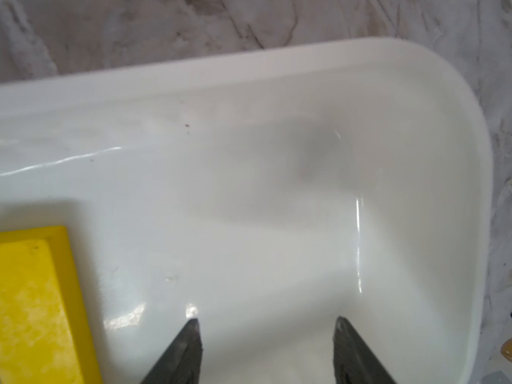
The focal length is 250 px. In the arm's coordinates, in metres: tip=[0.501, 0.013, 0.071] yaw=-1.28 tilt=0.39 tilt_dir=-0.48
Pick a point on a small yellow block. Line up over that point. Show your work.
Small yellow block: at (18, 267)
Going straight down, the gripper lands at: (247, 273)
Error right in the image ≈ -0.091 m
Error up in the image ≈ 0.022 m
Image right, in the arm's axes = (cos(yaw), sin(yaw)) = (cos(-1.28), sin(-1.28)) = (0.287, -0.958)
Image up, in the arm's axes = (-sin(yaw), cos(yaw)) = (0.958, 0.287)
Move = error right · image right + error up · image up = -0.091 · (0.287, -0.958) + 0.022 · (0.958, 0.287) = (-0.005, 0.093) m
New position = tip + move = (0.501, 0.013) + (-0.005, 0.093) = (0.496, 0.106) m
Distance to move = √((-0.005)² + 0.093²) = 0.093 m
Lined up already (within 0.02 m)? 0.093 ≥ 0.02, so no
